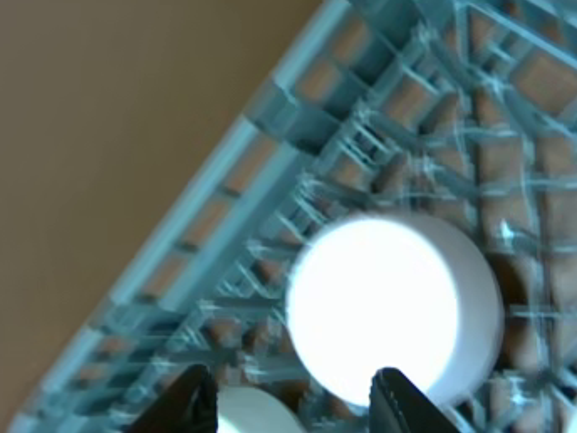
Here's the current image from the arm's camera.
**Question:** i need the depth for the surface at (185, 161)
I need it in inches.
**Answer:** It's 18.0 in away.

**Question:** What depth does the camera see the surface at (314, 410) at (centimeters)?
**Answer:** Estimated at 37.8 cm.

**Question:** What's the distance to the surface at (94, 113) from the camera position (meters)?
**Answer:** About 0.375 m.

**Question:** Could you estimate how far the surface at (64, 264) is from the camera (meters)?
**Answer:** 0.466 m.

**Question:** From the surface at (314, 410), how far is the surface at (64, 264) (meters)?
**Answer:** ~0.245 m

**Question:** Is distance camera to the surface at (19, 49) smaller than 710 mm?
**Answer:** yes

